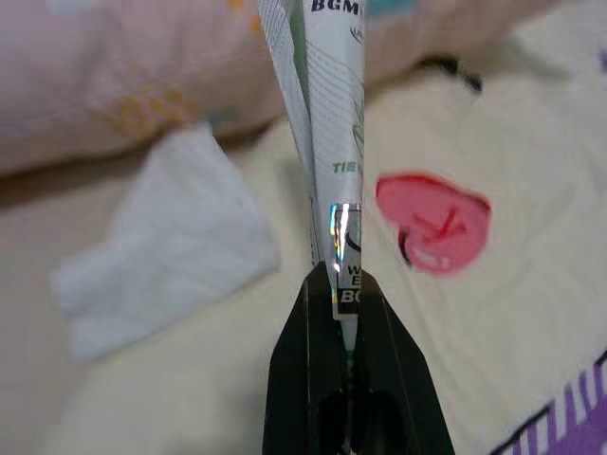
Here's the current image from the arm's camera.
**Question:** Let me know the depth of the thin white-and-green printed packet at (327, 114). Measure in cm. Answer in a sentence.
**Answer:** The camera is separated from the thin white-and-green printed packet at (327, 114) by 8.3 centimeters.

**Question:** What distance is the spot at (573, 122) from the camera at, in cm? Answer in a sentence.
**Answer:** The spot at (573, 122) lies at roughly 29.0 centimeters from the camera.

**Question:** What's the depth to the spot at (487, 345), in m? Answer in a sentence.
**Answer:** Measured from the camera, the spot at (487, 345) is 0.180 meters away.

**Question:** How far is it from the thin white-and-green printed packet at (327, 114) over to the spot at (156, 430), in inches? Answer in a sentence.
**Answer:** A string stretched from the thin white-and-green printed packet at (327, 114) to the spot at (156, 430) would measure 5.6 inches.

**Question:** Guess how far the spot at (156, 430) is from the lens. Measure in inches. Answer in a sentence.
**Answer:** From where the picture was taken, the spot at (156, 430) is about 5.8 inches away.

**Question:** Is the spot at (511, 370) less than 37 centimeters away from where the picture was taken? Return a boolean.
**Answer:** true

